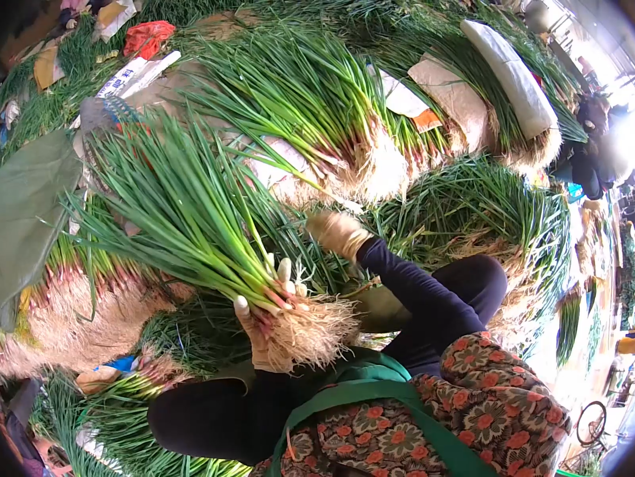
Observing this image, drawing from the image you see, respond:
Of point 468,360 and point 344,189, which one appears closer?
point 468,360

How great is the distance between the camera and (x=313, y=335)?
31.3cm

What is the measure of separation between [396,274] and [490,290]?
7.38 inches

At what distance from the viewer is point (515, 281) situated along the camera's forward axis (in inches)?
18.82

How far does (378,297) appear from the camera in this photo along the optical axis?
51.8 centimetres

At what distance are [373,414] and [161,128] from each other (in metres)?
0.687

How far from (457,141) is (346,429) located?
0.928 m

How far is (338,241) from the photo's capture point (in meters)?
0.438

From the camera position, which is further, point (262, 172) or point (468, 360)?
point (262, 172)

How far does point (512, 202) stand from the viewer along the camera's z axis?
2.195 ft

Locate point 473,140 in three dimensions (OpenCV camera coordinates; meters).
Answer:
(0.604, -0.381, 0.750)

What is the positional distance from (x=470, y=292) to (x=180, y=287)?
0.586 metres

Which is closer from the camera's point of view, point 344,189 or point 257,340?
point 257,340

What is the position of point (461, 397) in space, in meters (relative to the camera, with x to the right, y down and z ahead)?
(0.133, 0.146, 0.161)

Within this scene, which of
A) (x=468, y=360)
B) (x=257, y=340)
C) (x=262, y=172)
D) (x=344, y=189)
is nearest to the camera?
(x=468, y=360)

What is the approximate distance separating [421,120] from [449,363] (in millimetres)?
780

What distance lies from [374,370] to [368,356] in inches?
2.28

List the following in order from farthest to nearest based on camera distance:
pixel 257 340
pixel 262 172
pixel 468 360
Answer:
pixel 262 172 > pixel 257 340 > pixel 468 360

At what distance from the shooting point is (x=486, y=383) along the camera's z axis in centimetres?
17.1

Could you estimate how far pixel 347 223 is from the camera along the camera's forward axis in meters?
0.455

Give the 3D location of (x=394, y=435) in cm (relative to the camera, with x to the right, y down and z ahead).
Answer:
(7.9, 20.3, 18.1)

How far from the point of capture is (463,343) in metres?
0.241

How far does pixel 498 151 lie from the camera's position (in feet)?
2.571
